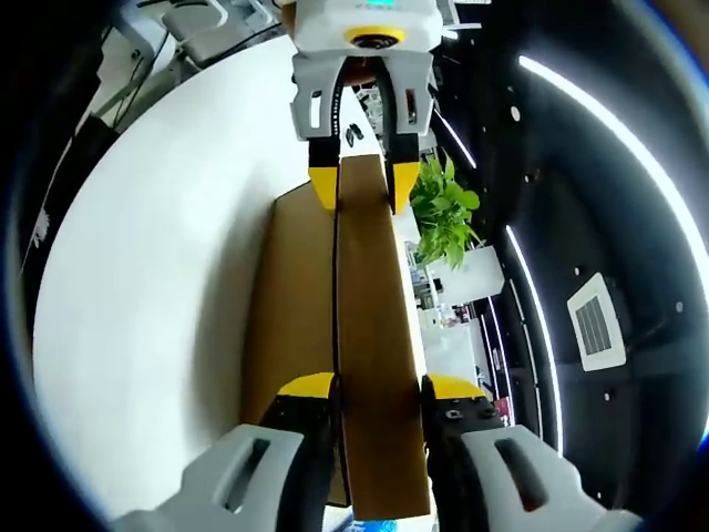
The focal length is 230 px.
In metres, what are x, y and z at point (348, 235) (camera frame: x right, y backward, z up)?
(-0.016, -0.159, 0.024)

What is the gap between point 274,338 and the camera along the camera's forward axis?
153mm

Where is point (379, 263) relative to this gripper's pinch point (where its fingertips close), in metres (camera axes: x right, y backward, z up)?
(-0.006, -0.016, 0.059)

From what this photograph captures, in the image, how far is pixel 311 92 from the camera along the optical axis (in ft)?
0.41

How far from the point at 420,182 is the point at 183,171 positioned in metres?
0.68

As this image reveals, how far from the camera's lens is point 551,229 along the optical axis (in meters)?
2.49

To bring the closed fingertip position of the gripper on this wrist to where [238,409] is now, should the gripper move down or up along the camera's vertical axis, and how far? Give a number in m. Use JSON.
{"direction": "down", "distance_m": 0.055}

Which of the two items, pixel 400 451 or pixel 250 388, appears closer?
pixel 400 451

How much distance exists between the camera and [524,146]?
2480 millimetres

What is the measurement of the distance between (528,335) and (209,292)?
5.13m

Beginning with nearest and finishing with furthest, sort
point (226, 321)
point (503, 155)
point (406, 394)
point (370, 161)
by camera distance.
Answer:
point (406, 394)
point (226, 321)
point (370, 161)
point (503, 155)

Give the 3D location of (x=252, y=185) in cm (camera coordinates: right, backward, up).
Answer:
(-13.4, -22.5, 9.5)

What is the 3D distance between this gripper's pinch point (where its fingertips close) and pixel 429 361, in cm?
107.1

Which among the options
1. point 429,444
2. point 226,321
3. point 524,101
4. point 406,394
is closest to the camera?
point 429,444

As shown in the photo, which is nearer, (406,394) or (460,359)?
(406,394)

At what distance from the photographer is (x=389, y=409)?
0.318 feet

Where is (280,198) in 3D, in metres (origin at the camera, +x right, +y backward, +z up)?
(-0.112, -0.264, 0.087)

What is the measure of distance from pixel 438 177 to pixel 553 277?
10.374ft

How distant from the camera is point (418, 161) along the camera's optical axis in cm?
16.3

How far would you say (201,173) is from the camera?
15.5 cm

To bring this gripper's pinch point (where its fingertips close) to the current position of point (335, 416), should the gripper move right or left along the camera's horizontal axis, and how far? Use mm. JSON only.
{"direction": "left", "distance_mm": 27}

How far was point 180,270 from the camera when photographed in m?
0.13

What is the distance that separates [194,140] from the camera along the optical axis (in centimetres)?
14.5

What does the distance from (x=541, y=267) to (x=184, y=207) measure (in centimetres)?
397.5

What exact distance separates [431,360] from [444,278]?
13.656 feet

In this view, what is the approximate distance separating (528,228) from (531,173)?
36.51 inches
